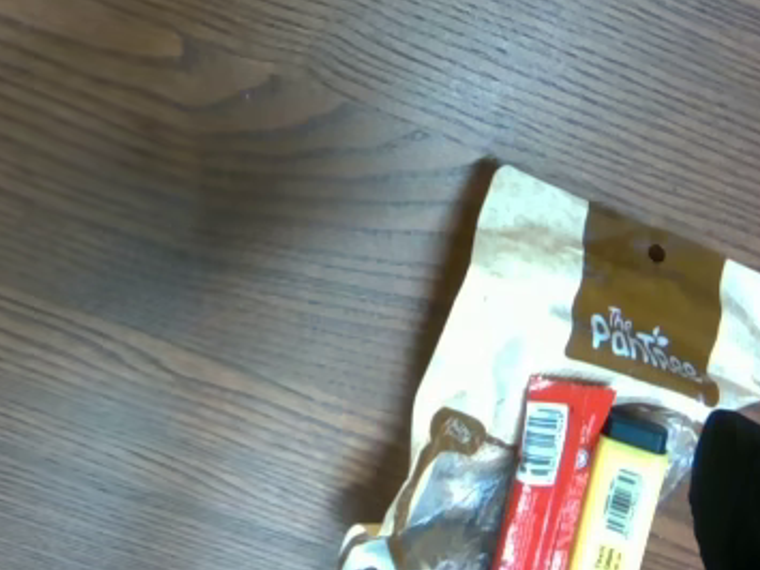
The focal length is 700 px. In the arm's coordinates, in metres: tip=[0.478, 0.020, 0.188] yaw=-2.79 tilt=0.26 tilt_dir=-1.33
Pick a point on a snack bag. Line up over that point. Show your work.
Snack bag: at (604, 305)
Where the gripper would land: (295, 193)
Offset right in the image ≈ 0.119 m
Offset up in the image ≈ -0.036 m
Image right, in the arm's axes = (cos(yaw), sin(yaw)) = (cos(-2.79), sin(-2.79)) = (-0.939, -0.344)
Image up, in the arm's axes = (-sin(yaw), cos(yaw)) = (0.344, -0.939)
Move = offset right × image right + offset up × image up = 0.119 × (-0.939, -0.344) + (-0.036) × (0.344, -0.939) = (-0.124, -0.007) m
New position = tip + move = (0.478, 0.020) + (-0.124, -0.007) = (0.354, 0.013) m
Distance to move = √((-0.124)² + (-0.007)²) = 0.124 m
Lined up already (within 0.02 m)? 0.124 ≥ 0.02, so no
